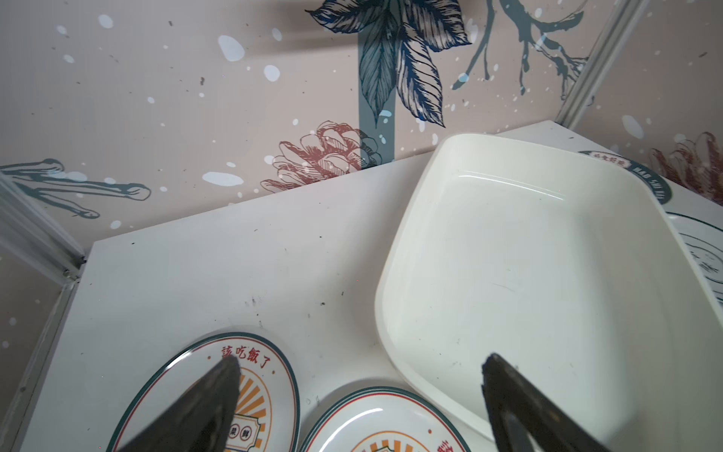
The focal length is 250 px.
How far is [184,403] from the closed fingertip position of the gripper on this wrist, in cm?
5.3

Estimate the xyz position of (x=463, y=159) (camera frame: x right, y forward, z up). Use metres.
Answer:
(0.212, 0.520, 0.117)

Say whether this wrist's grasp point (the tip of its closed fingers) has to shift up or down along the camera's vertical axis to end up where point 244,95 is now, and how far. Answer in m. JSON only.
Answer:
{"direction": "up", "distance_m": 0.240}

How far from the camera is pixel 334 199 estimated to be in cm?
50.6

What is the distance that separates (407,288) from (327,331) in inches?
4.82

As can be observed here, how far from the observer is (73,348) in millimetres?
316

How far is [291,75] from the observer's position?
16.57 inches

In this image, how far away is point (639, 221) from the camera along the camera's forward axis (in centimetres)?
37.3

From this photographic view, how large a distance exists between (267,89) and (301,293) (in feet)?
1.022

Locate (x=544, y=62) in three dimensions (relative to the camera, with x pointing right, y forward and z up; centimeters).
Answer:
(45.1, 61.9, 36.0)

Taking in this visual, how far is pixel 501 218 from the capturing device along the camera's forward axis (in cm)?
46.2

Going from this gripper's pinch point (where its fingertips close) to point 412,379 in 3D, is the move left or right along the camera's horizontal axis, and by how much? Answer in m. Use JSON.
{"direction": "right", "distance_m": 0.045}

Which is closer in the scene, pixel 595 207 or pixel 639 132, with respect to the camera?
pixel 595 207

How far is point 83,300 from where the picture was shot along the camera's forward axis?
0.360 meters

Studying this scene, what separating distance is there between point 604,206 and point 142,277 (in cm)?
75.9

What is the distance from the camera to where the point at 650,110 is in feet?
1.957

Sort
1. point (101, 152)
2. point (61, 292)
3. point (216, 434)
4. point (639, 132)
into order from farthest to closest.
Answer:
point (639, 132) > point (61, 292) > point (101, 152) > point (216, 434)

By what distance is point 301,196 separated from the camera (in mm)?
511

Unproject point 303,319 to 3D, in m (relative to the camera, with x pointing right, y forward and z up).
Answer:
(-0.075, 0.341, -0.124)

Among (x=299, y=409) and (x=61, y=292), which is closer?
(x=299, y=409)

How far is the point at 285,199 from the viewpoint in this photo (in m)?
0.506

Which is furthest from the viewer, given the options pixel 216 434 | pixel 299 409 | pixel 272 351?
pixel 272 351

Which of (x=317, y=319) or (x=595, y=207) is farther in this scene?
(x=595, y=207)

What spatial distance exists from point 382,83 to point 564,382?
1.652 ft

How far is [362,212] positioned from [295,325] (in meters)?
0.224

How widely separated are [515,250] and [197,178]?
55.5 cm

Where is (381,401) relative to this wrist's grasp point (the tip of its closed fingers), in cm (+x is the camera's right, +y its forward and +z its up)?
(2.3, 17.3, -12.7)
